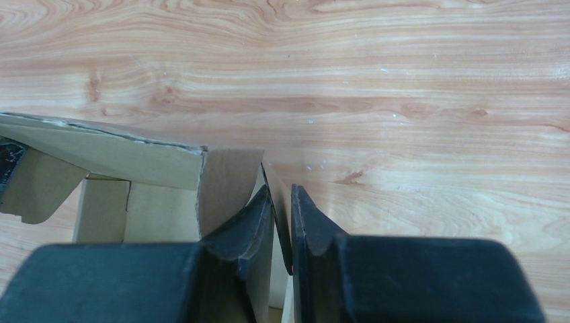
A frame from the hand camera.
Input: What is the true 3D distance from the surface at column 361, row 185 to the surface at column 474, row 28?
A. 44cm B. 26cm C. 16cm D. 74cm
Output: C. 16cm
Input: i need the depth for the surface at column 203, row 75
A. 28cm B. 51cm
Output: A. 28cm
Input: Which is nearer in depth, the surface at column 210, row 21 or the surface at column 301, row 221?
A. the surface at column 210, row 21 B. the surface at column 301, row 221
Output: B. the surface at column 301, row 221
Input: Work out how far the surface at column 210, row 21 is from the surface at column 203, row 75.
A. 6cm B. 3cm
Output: A. 6cm
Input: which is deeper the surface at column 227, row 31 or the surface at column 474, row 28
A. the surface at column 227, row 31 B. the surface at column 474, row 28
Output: A. the surface at column 227, row 31
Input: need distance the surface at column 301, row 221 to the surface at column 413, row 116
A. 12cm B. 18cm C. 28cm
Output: B. 18cm
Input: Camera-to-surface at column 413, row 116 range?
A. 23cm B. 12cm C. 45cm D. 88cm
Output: A. 23cm
